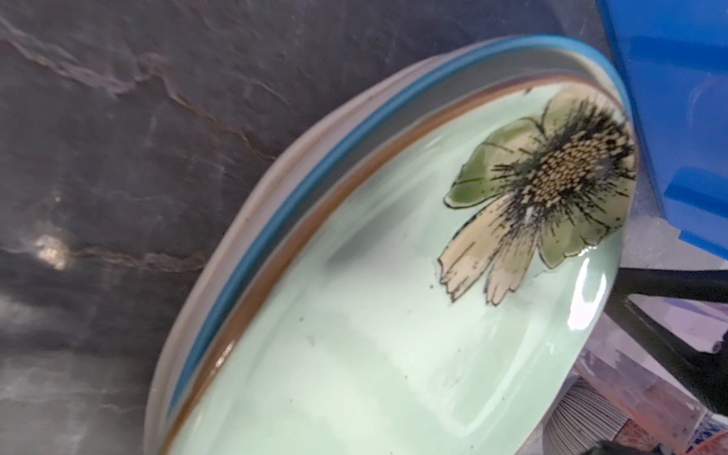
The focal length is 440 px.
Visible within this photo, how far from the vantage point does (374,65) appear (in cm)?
13.4

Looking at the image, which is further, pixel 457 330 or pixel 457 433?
pixel 457 433

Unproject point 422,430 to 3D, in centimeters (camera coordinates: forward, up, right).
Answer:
(18.7, -7.9, 2.3)

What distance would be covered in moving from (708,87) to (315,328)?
0.192 meters

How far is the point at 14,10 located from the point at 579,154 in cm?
15.0

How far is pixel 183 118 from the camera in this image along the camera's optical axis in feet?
0.336

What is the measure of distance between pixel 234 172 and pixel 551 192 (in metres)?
0.102

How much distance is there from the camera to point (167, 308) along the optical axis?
0.390 ft

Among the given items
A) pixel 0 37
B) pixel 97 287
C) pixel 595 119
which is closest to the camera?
pixel 0 37

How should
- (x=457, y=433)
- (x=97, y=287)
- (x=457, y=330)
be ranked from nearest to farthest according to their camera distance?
(x=97, y=287) → (x=457, y=330) → (x=457, y=433)

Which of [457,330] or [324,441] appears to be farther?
[457,330]

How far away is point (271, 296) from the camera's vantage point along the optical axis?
0.083 m

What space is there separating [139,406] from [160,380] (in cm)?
4.1

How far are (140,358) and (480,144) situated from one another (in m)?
0.106

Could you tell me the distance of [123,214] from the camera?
101mm

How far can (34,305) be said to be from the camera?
0.315ft

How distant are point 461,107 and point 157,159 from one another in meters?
0.069

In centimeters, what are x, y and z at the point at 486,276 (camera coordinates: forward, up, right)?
(16.4, -1.6, 4.3)

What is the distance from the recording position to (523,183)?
0.143 meters

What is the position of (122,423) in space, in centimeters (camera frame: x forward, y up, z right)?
(12.5, -5.4, -7.1)

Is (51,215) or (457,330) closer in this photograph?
(51,215)

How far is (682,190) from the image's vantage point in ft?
1.026

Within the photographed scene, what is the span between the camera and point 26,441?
4.22 inches
